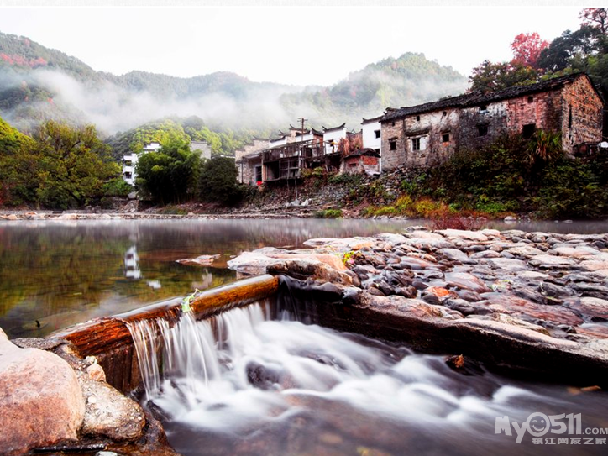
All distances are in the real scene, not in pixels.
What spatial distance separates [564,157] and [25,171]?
46.8 m

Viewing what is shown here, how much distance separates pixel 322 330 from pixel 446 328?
1317 mm

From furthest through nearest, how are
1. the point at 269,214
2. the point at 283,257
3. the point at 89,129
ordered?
the point at 89,129, the point at 269,214, the point at 283,257

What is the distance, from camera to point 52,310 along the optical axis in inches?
138

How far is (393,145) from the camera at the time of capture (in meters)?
28.6

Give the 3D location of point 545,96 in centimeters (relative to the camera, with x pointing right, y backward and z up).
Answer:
(1434, -2134, 779)

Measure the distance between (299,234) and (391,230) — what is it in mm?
3848

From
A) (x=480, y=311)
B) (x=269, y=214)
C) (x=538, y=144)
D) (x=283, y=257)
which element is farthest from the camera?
(x=269, y=214)

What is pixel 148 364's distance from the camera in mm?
2741

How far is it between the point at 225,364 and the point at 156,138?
71.7 meters

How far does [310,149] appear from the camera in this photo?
36.2 meters

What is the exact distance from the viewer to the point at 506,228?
1326 cm

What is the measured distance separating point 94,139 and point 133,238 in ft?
117

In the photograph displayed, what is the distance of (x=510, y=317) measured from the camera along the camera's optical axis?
129 inches

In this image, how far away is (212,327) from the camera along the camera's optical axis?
11.3 ft

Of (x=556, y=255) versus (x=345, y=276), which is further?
(x=556, y=255)

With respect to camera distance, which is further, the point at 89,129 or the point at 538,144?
the point at 89,129

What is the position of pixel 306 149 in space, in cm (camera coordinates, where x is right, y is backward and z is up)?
(28, -3599, 805)

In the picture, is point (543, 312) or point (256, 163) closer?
point (543, 312)

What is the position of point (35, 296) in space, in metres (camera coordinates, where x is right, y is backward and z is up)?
(-3.13, -4.03, -0.79)

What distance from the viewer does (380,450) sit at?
2.10 m

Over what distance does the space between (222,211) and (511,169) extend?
83.6ft

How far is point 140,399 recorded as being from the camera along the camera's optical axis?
8.47 feet
